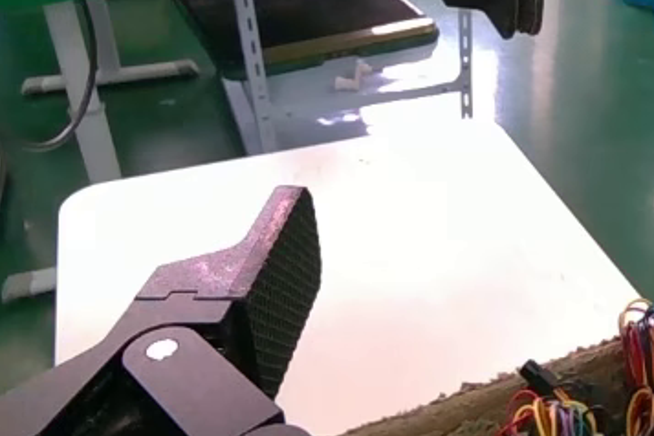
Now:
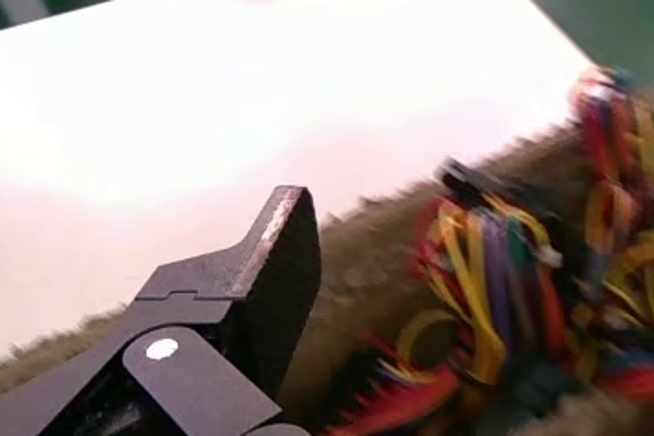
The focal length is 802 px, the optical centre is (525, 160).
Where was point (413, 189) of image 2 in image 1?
[498, 377]
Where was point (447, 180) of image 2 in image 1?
[525, 373]
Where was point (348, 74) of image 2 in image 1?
[402, 251]
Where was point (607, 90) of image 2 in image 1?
[644, 317]
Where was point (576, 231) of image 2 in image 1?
[617, 421]
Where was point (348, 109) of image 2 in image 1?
[401, 283]
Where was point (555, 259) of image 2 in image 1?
out of view
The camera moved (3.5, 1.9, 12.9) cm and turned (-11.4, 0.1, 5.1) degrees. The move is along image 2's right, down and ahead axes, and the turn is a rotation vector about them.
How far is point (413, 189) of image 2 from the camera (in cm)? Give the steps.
Match in image 1: (498, 377)
Lens distortion: small
With the camera's turn undone = (498, 377) rotated by (11.4, -0.1, -5.1) degrees = (509, 214)
Disparity in x = 509 - 413 = 96 px
Pixels from centre = 509 - 525 = -16 px
Depth = (focal length × move right - pixels from centre × move ahead) / disparity = (802 × 3.5 - (-16) × 12.9) / 96 = (2807 - (-206.4)) / 96 = 3013.4 / 96 = 31.4 cm
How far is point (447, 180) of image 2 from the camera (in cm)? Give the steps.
Match in image 1: (525, 373)
Lens distortion: small
With the camera's turn undone = (525, 373) rotated by (11.4, -0.1, -5.1) degrees = (535, 208)
Disparity in x = 535 - 447 = 88 px
Pixels from centre = 535 - 525 = 10 px
Depth = (focal length × move right - pixels from centre × move ahead) / disparity = (802 × 3.5 - 10 × 12.9) / 88 = (2807 - 129) / 88 = 2678 / 88 = 30.4 cm
